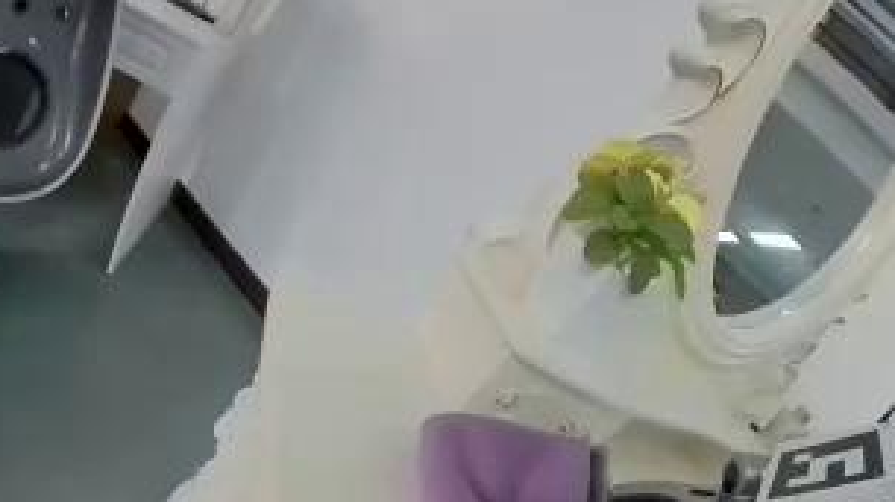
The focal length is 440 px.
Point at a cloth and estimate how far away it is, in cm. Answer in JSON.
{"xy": [512, 471], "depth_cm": 25.0}
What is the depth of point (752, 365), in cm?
61.6
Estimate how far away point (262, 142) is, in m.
1.471
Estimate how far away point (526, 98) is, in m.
1.180
